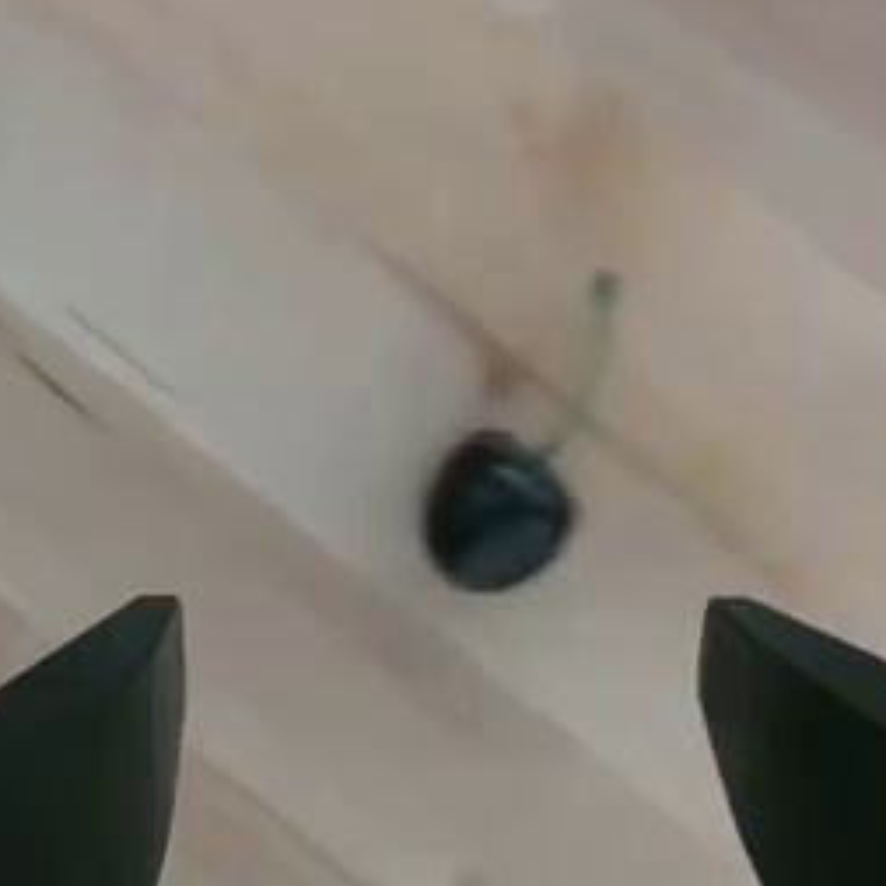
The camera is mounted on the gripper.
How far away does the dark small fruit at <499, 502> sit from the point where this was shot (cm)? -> 17.5 cm
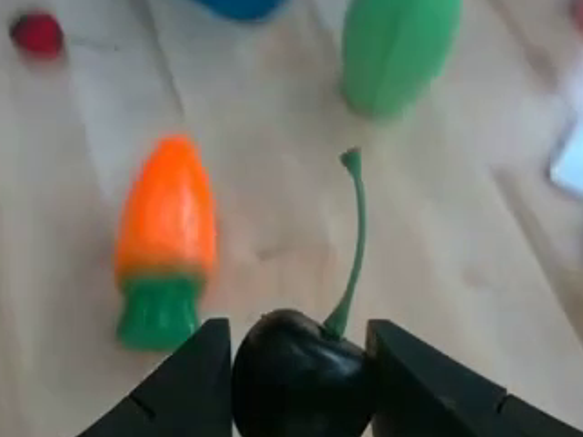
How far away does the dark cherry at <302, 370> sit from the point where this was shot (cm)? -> 9.2 cm
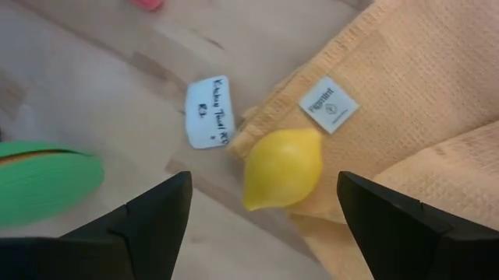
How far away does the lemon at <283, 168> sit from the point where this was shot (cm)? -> 14.3 cm
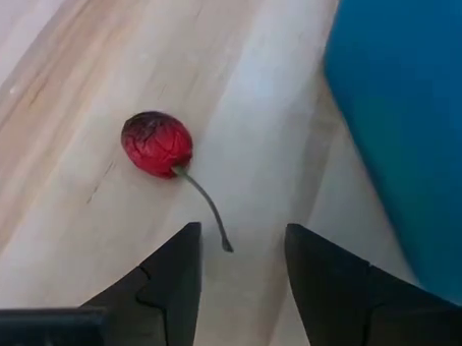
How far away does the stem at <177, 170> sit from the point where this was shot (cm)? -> 10.9 cm
